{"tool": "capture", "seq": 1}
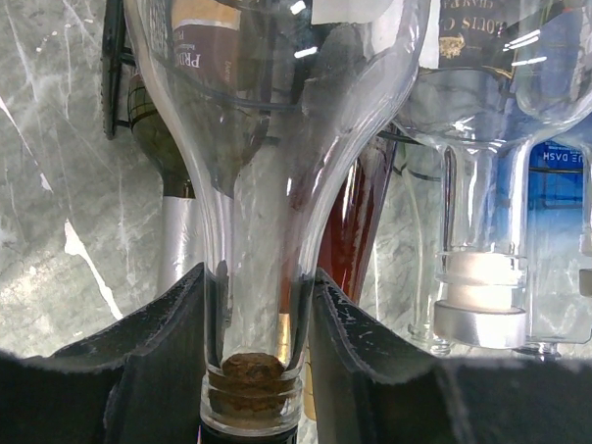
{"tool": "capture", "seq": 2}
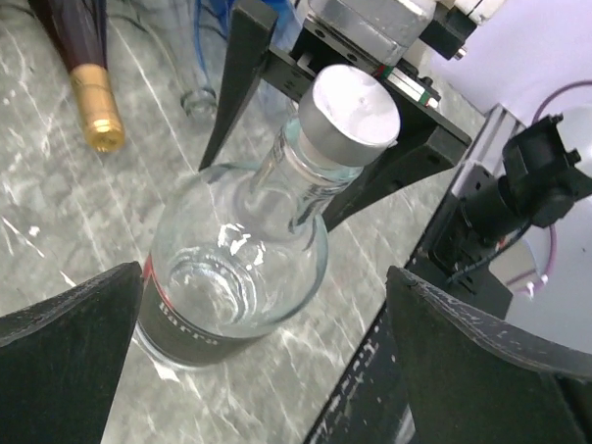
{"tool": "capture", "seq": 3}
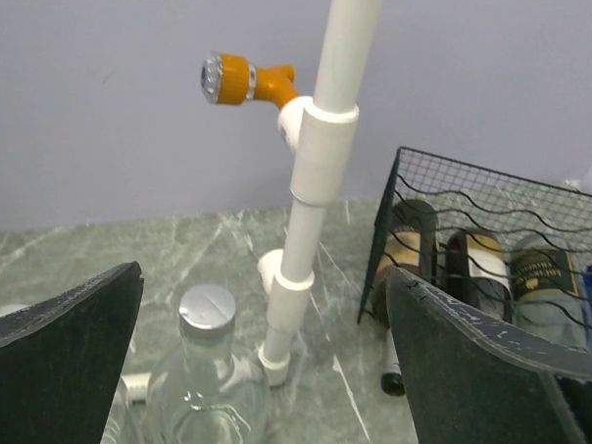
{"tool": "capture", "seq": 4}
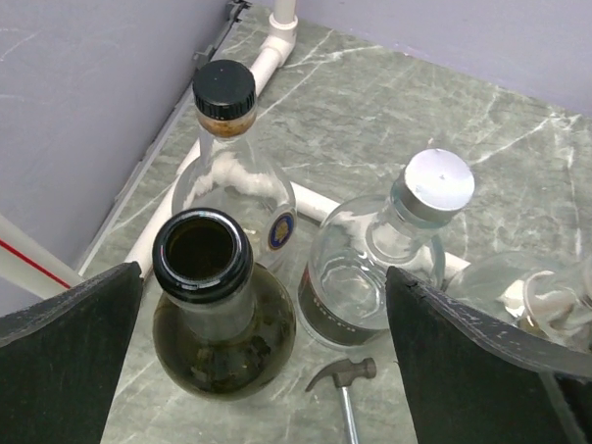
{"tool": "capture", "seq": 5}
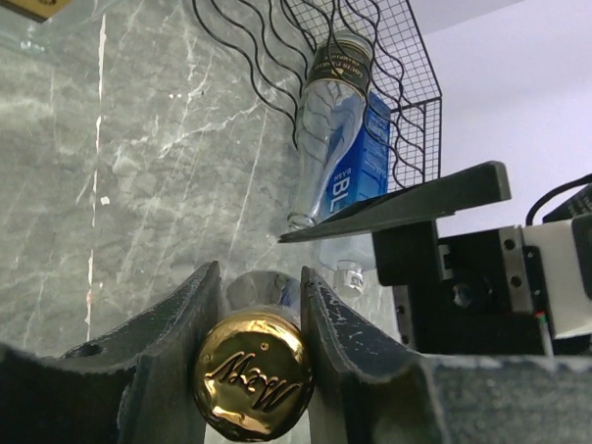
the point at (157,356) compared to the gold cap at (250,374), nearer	The point at (157,356)
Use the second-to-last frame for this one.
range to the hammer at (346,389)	37.4 cm
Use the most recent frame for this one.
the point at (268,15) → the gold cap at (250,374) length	52.2 cm
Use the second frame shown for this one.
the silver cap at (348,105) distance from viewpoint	13.5 cm
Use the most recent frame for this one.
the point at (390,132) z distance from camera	69.0 cm
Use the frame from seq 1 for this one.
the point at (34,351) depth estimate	23.4 cm
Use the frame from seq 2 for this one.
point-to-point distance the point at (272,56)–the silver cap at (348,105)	12.9 cm
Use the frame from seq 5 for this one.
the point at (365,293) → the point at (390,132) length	26.2 cm
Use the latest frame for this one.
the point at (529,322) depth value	21.9 cm
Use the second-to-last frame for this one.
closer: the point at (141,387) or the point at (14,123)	The point at (14,123)
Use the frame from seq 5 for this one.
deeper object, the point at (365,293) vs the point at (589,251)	The point at (365,293)
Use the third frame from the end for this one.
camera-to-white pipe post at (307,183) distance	27.8 cm
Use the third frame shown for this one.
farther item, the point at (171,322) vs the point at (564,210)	The point at (564,210)
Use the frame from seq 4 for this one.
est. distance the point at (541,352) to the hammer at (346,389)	32.1 cm
